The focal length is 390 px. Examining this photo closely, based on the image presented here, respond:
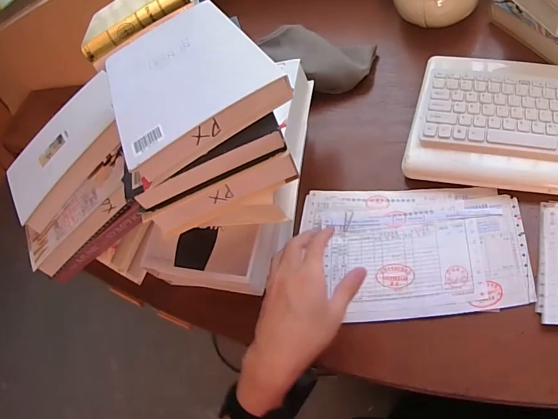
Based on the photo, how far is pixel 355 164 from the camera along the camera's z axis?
1.736 ft

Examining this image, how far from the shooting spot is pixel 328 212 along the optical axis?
0.487m

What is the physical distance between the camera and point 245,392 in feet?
1.037

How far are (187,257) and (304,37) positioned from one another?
1.333 ft

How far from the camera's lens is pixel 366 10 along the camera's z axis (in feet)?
2.381

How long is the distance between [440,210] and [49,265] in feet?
1.674

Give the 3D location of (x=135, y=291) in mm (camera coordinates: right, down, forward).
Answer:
(-238, 132, 596)

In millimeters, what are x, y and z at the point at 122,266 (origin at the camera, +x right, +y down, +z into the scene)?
(-228, 82, 525)

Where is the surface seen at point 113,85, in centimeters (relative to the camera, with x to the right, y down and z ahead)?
(-19.6, -13.1, 40.3)

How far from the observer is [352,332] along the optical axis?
41.2cm

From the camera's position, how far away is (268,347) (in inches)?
12.49

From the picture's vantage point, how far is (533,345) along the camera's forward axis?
317 millimetres

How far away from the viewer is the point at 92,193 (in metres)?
0.482

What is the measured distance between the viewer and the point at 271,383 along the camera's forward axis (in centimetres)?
31.1

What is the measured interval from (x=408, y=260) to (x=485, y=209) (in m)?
0.109
